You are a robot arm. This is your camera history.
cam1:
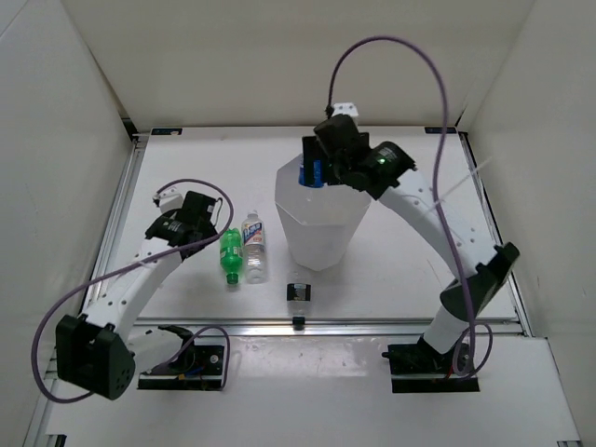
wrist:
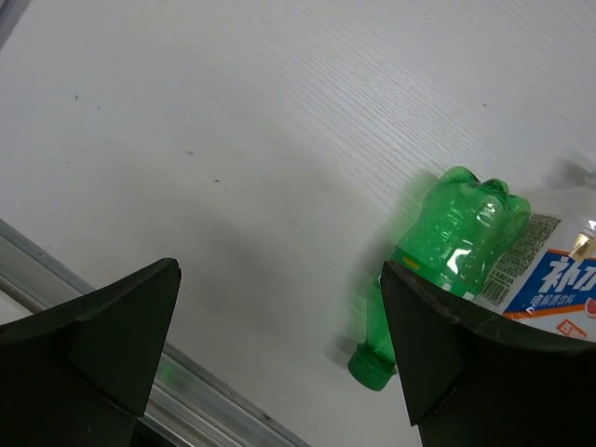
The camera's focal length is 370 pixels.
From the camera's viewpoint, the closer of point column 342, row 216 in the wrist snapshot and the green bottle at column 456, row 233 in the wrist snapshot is the green bottle at column 456, row 233 in the wrist snapshot.
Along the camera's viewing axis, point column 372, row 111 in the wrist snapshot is 26.4 centimeters out.
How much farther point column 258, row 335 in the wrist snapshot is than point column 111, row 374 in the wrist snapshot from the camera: 19.6 centimeters.
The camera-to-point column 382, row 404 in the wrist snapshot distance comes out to 29.7 centimeters.
